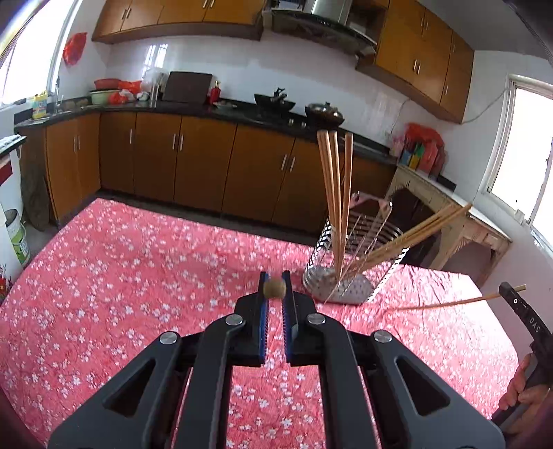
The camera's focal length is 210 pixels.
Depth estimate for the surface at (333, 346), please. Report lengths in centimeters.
Approximately 6.0 centimeters.
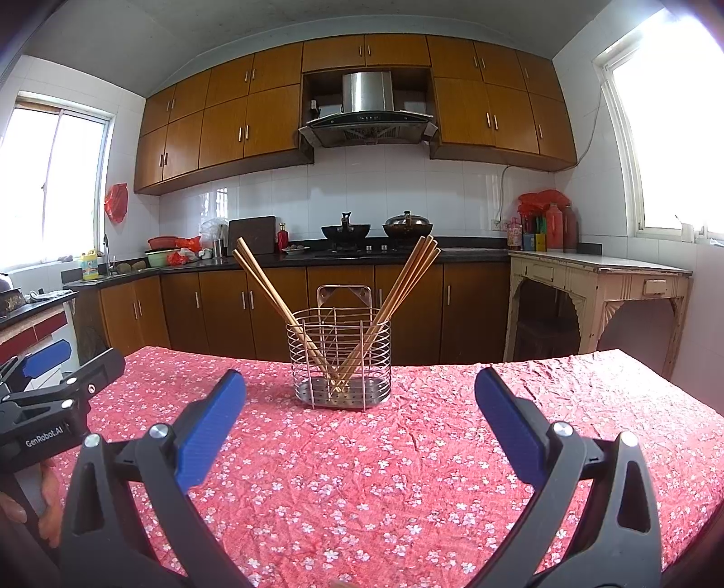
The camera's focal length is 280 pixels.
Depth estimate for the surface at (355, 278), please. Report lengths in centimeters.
Approximately 149.7 centimeters.
